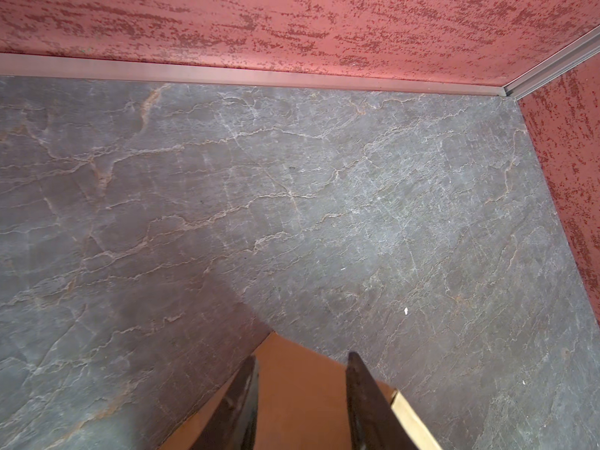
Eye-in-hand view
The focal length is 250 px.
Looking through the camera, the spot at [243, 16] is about 24.1 cm away.
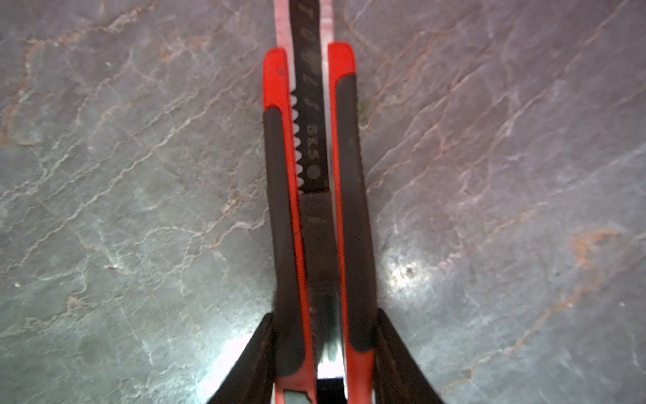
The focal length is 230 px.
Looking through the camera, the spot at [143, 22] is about 8.2 cm away.
